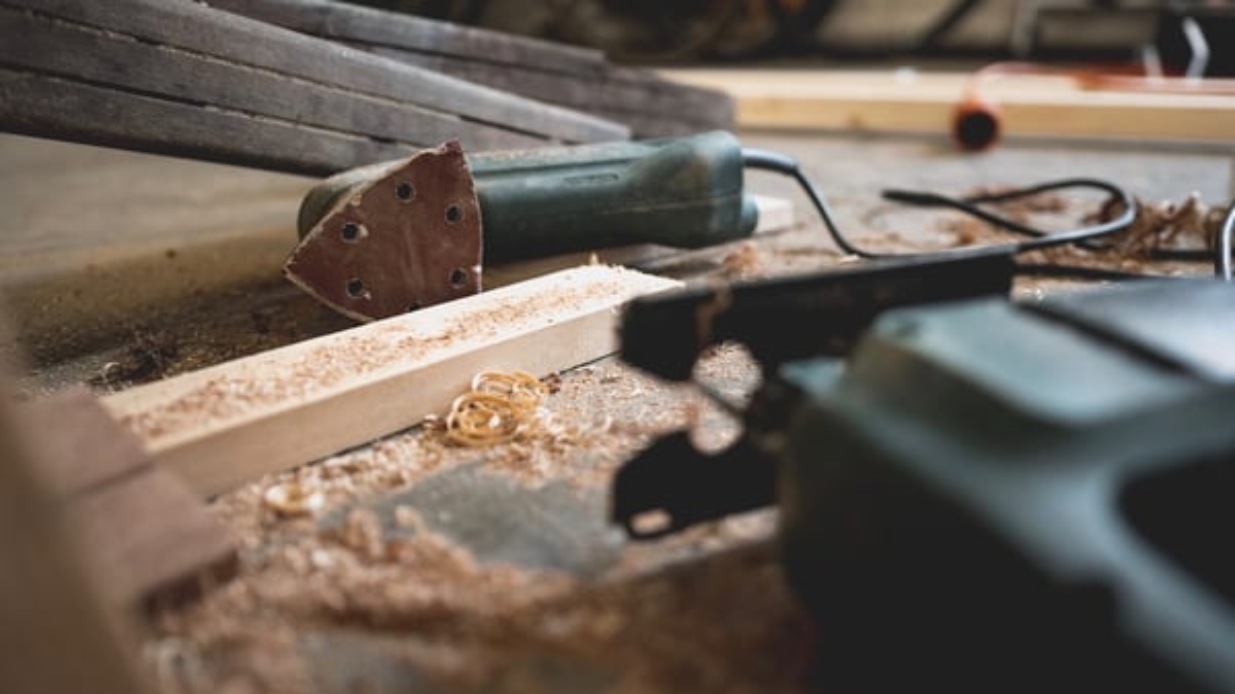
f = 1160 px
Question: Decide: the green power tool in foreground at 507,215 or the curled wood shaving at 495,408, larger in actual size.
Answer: the green power tool in foreground

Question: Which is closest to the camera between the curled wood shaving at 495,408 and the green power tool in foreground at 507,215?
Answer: the curled wood shaving

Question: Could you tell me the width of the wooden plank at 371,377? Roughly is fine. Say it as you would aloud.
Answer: two inches

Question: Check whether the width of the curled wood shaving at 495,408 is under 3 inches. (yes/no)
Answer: yes

